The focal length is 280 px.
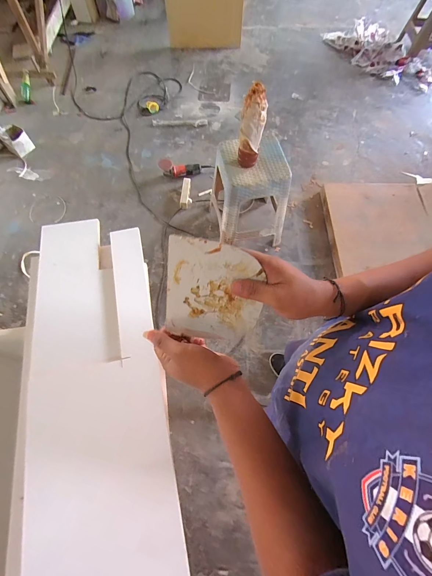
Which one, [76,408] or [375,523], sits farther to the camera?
[76,408]

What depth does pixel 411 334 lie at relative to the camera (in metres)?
0.232

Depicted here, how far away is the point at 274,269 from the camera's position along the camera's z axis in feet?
1.048

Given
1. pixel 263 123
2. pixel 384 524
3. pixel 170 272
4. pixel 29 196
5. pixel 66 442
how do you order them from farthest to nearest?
pixel 29 196 > pixel 263 123 > pixel 66 442 > pixel 170 272 > pixel 384 524

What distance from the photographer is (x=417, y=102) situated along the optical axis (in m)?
2.133

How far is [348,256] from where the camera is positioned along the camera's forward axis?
149.3 centimetres

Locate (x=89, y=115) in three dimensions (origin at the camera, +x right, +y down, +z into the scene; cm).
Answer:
(-91.8, -125.4, 203.5)

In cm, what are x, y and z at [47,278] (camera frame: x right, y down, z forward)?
(-50.1, -2.8, 83.4)

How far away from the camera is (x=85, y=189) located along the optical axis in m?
1.772

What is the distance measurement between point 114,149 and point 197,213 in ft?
2.606

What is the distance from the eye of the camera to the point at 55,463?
69.2cm

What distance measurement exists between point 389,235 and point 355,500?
158.3 cm

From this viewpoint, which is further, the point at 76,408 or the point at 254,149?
the point at 254,149

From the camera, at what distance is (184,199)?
1.689 meters

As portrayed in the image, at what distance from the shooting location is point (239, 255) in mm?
318

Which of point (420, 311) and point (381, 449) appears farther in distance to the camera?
point (420, 311)

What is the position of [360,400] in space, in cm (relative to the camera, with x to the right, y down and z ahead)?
(11.9, 9.2, 23.1)

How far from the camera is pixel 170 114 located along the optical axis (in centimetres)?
205.1

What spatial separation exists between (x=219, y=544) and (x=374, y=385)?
119.2 centimetres

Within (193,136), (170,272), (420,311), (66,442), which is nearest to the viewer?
(420,311)

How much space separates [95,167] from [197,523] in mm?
2014

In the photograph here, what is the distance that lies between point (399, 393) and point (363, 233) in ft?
4.908

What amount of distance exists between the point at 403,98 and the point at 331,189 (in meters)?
1.203
